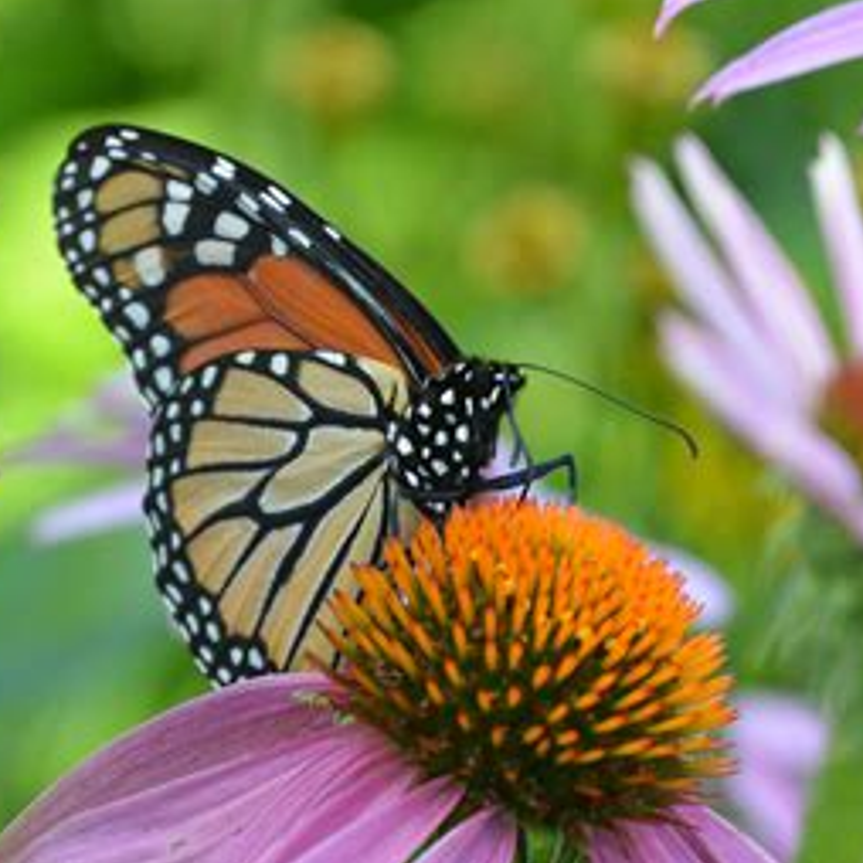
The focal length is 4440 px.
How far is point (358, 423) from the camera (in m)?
0.422
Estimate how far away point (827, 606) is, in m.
0.281
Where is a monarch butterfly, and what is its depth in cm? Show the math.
Pixel: (266, 392)
Edge pixels: (130, 127), (327, 657)
Size in the image = sqrt((327 - 130)^2 + (657 - 127)^2) = 565 px
Real size ≈ 5.3 cm
Depth = focal length * real size / size in the image = 4440 * 5.3 / 565 = 41.6 cm
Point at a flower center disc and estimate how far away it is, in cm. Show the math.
Pixel: (538, 664)
Edge pixels: (341, 596), (725, 755)
Size in the image = sqrt((725 - 341)^2 + (755 - 596)^2) = 416 px
Real size ≈ 3.3 cm
Depth = focal length * real size / size in the image = 4440 * 3.3 / 416 = 35.2 cm
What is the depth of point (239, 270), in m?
0.416
